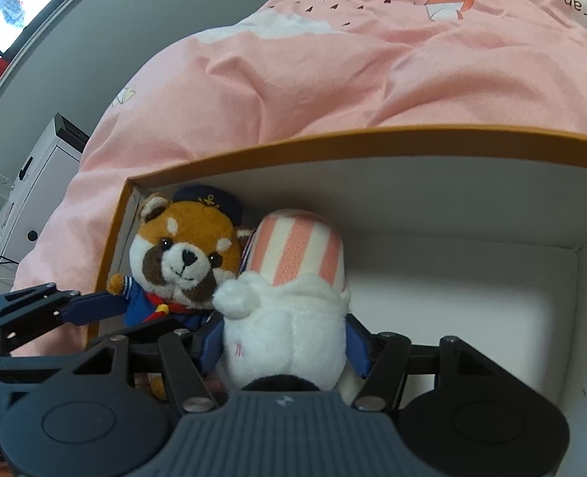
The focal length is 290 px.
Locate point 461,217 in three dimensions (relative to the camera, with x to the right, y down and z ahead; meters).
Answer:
(0.090, -0.012, 0.138)

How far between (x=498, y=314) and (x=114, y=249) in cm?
25.7

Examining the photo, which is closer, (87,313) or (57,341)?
(87,313)

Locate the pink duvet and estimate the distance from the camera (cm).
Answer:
(369, 65), 23.4 cm

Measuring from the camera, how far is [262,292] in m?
0.12

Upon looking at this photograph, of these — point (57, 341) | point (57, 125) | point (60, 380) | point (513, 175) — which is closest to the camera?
point (60, 380)

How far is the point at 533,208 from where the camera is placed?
103 mm

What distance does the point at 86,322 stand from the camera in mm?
142

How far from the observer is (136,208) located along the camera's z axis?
0.19m

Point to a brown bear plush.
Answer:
(180, 257)

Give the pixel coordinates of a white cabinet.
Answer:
[27, 190]

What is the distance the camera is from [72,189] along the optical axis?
240 mm

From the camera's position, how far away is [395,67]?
214 millimetres

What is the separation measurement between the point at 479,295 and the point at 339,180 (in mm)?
113

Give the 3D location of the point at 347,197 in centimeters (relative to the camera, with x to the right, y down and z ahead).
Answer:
(2.8, -2.2, 15.1)

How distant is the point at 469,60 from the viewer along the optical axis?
16.9 centimetres

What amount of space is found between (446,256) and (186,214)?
6.35 inches

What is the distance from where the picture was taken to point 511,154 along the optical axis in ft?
0.25

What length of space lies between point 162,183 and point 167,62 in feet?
0.63

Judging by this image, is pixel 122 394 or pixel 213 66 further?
pixel 213 66
